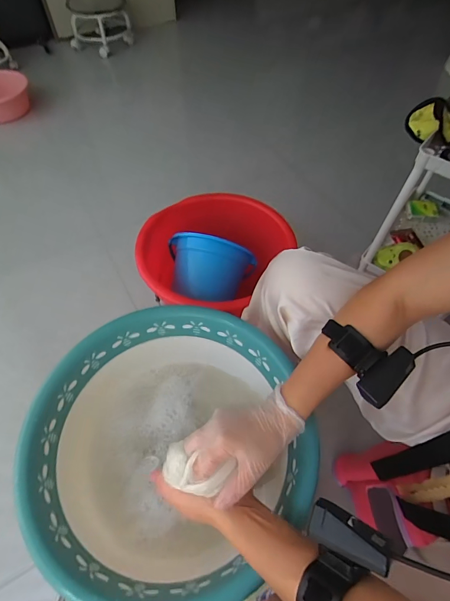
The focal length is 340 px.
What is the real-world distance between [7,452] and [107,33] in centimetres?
215.9

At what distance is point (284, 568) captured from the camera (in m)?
0.32

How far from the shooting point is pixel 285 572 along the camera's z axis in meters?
0.32

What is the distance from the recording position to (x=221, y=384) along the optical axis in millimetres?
588

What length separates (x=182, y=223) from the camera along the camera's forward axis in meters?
0.83

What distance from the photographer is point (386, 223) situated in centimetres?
63.6

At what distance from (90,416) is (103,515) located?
147mm

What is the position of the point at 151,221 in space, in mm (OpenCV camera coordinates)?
(-168, -180, 782)

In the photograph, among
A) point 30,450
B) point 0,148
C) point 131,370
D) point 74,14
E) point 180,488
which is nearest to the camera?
point 180,488

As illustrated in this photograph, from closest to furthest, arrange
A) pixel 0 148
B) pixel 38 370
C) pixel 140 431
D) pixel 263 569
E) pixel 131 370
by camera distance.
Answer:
pixel 263 569, pixel 140 431, pixel 131 370, pixel 0 148, pixel 38 370

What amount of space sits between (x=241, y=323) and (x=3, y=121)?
1.68 metres

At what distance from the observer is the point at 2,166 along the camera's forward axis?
1.62 meters

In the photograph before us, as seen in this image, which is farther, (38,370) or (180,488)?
(38,370)

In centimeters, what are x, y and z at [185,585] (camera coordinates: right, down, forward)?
(-4.4, 31.7, 38.0)

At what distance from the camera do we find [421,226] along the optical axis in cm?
82.1

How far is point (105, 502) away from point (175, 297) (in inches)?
13.66

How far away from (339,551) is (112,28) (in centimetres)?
233.5

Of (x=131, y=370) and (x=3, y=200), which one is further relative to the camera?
(x=3, y=200)

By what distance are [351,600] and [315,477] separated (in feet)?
0.48

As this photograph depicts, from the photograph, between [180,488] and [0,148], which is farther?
[0,148]

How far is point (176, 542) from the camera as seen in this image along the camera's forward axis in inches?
17.95

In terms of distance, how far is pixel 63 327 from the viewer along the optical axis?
228.8 cm

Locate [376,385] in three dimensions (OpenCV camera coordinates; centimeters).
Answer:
(17.0, 9.6, 38.7)
